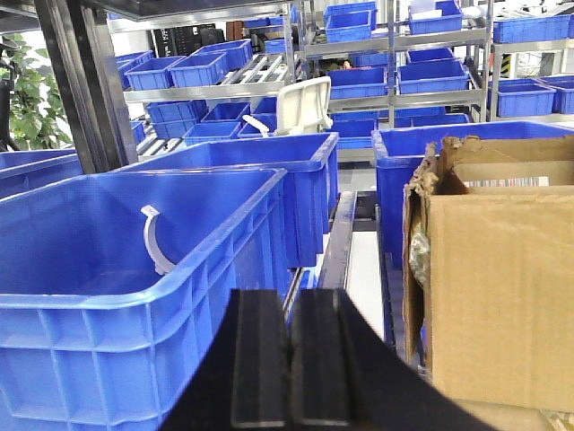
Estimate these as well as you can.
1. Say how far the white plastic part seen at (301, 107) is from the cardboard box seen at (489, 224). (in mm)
1975 millimeters.
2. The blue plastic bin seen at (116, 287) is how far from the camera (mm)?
647 millimeters.
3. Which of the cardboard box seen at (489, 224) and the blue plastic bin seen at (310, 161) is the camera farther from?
The blue plastic bin.
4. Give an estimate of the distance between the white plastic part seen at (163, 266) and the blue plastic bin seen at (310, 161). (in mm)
269 millimeters.
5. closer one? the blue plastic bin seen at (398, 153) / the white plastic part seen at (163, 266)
The white plastic part.
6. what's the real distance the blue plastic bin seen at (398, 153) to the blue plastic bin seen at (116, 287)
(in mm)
651 millimeters.
